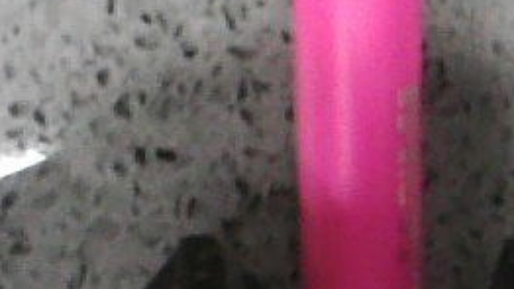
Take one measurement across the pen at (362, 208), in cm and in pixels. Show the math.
Actual span ~ 1.5 cm
Edge pixels: (300, 208), (420, 208)
Span in the image = 420 - 300 = 120 px
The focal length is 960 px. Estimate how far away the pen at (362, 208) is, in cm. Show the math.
Depth = focal length * actual span / span in the image = 960 * 1.5 / 120 = 12.0 cm
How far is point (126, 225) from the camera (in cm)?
12.4
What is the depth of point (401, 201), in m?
0.115
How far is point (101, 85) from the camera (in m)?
0.122
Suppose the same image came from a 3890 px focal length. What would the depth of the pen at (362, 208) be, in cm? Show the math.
Depth = focal length * actual span / span in the image = 3890 * 1.5 / 120 = 48.6 cm
